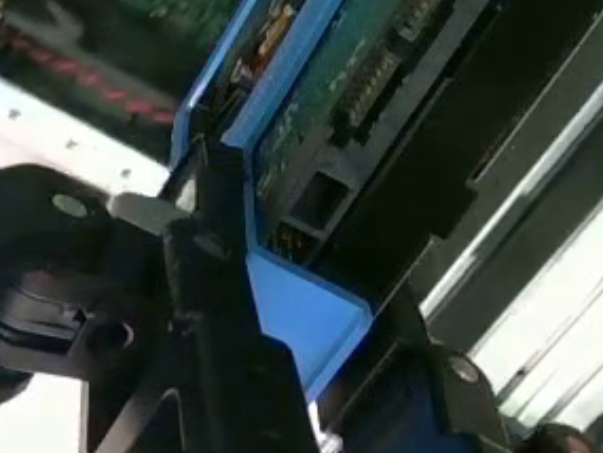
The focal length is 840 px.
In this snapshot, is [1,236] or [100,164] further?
[100,164]

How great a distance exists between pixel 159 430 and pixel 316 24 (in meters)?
0.084

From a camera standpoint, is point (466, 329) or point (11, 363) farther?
point (466, 329)

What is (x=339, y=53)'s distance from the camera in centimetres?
13.6

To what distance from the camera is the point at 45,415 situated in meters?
0.564

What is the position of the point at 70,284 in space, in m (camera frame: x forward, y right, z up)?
(0.103, -0.029, -0.007)

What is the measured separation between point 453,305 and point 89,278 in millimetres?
247

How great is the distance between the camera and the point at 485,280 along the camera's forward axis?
1.084ft

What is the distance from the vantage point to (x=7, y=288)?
99mm

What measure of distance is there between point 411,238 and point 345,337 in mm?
18

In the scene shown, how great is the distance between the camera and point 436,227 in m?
0.128

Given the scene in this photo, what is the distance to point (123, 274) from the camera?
0.361 feet

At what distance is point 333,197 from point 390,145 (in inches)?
0.46

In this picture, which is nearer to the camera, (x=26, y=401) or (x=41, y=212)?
(x=41, y=212)

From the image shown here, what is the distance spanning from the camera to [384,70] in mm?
122

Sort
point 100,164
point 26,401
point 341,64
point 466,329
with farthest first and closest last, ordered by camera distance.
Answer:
point 26,401
point 466,329
point 100,164
point 341,64

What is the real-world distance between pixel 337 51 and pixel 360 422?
0.193 feet

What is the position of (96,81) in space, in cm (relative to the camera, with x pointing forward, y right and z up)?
(29.7, -7.3, 5.1)

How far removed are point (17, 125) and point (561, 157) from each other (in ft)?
0.640

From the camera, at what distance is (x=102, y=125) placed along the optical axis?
0.298m

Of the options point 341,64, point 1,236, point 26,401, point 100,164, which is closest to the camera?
point 1,236

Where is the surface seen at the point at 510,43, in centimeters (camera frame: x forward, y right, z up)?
(11.8, 2.8, 2.5)

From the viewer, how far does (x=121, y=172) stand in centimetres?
30.1
